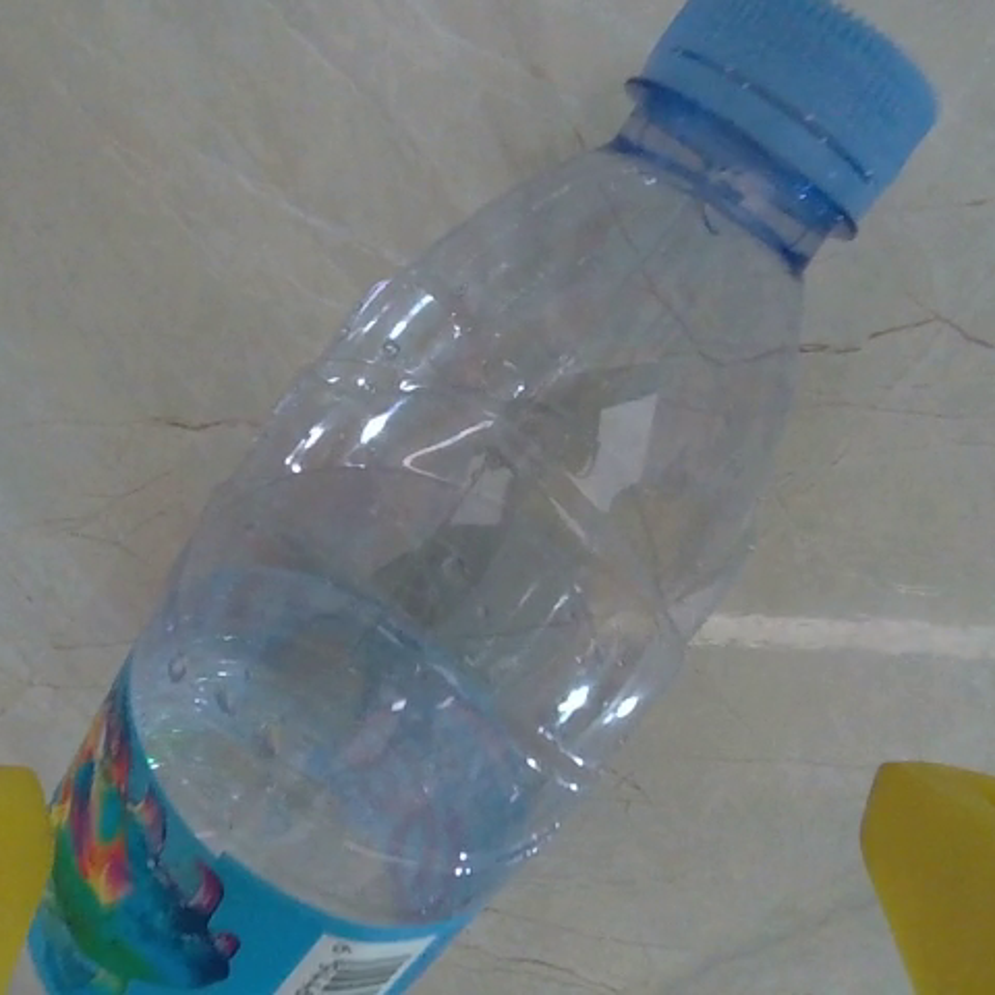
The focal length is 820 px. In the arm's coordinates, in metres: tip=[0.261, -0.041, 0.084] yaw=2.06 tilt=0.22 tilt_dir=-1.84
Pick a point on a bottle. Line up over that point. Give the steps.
Bottle: at (461, 622)
Spot straight below the gripper: (476, 719)
Error right in the picture ≈ -0.002 m
Error up in the picture ≈ 0.016 m
Picture right, in the arm's axes = (cos(yaw), sin(yaw)) = (cos(2.06), sin(2.06)) = (-0.470, 0.883)
Picture up, in the arm's axes = (-sin(yaw), cos(yaw)) = (-0.883, -0.470)
Move = error right × picture right + error up × picture up = -0.002 × (-0.470, 0.883) + 0.016 × (-0.883, -0.470) = (-0.013, -0.009) m
New position = tip + move = (0.261, -0.041) + (-0.013, -0.009) = (0.248, -0.050) m
Distance to move = √((-0.013)² + (-0.009)²) = 0.016 m
Lined up before moving (within 0.02 m)? 0.016 < 0.02, so yes
